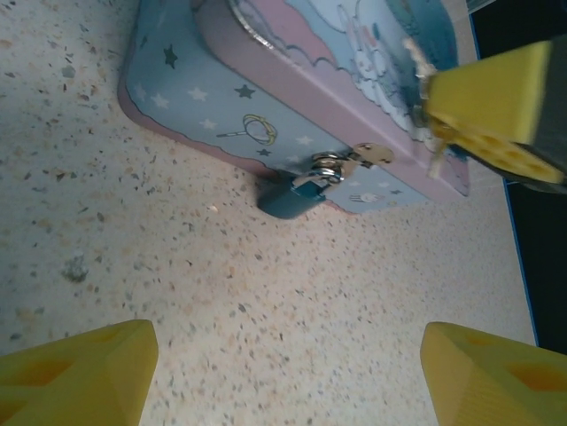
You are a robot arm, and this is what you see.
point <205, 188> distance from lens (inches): 6.2
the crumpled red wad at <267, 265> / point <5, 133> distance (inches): not found
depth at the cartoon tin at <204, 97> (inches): 4.7
